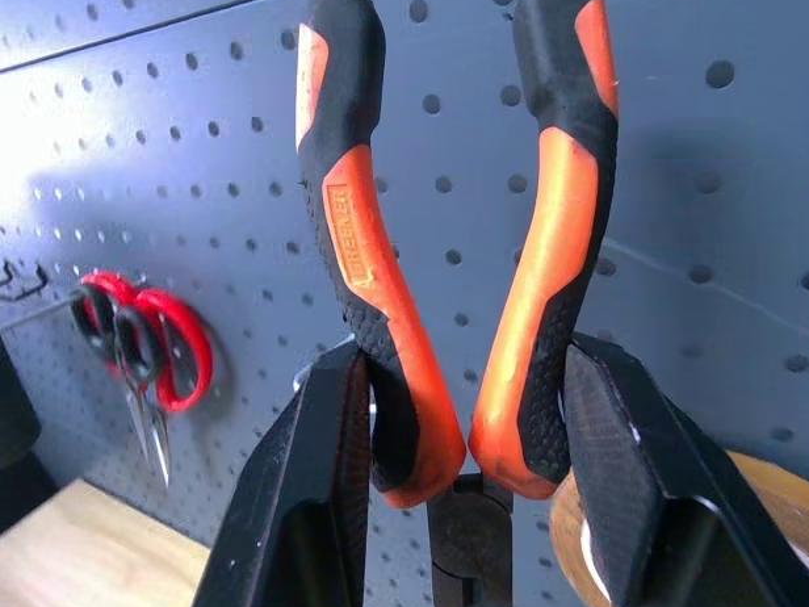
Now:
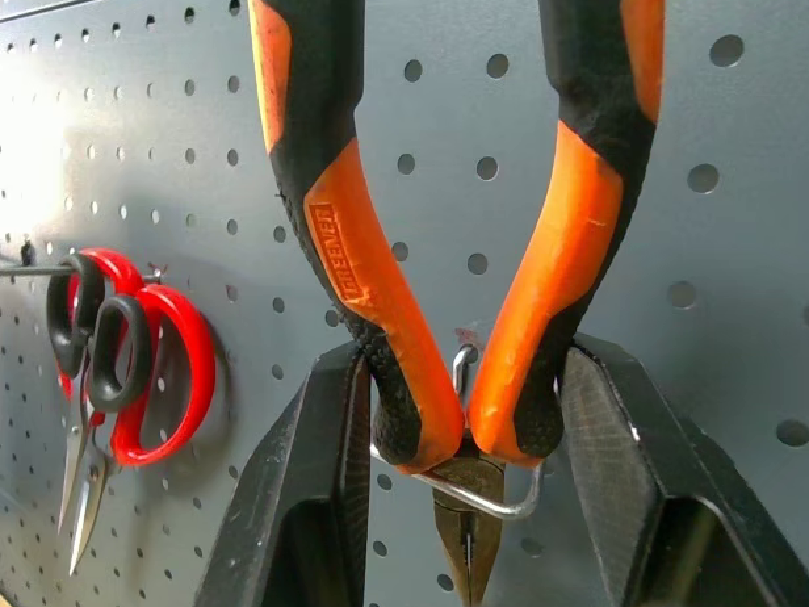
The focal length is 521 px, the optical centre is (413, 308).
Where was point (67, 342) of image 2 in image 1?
[100, 343]
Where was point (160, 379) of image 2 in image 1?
[176, 349]
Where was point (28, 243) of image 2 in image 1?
[39, 266]
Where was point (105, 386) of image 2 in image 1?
[139, 368]
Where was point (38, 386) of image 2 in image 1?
[92, 367]
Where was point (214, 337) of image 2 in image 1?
[200, 319]
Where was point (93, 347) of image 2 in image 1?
[120, 345]
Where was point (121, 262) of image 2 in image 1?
[116, 281]
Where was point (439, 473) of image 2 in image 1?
on the gripper
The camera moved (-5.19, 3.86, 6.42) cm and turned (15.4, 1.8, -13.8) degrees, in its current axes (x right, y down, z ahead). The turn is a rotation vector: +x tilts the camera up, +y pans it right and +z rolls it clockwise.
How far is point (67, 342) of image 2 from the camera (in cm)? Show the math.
In image 1: (100, 343)
Lens distortion: small
Without the rotation = (100, 343) rotated by (-15.4, -1.8, 13.8) degrees = (49, 406)
Disparity in y = 406 − 342 = 64 px
Pixels from centre = 406 − 308 = 98 px
Depth = (focal length × move down − pixels from centre × move ahead) / disparity = (521 × 3.86 − 98 × 6.42) / 64 = (2011.06 − 629.16) / 64 = 1381.9 / 64 = 21.6 cm
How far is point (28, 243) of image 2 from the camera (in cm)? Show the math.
In image 1: (39, 266)
Lens distortion: small
Without the rotation = (39, 266) rotated by (-15.4, -1.8, 13.8) degrees = (22, 314)
Disparity in y = 314 − 243 = 71 px
Pixels from centre = 314 − 308 = 6 px
Depth = (focal length × move down − pixels from centre × move ahead) / disparity = (521 × 3.86 − 6 × 6.42) / 71 = (2011.06 − 38.52) / 71 = 1972.54 / 71 = 27.8 cm
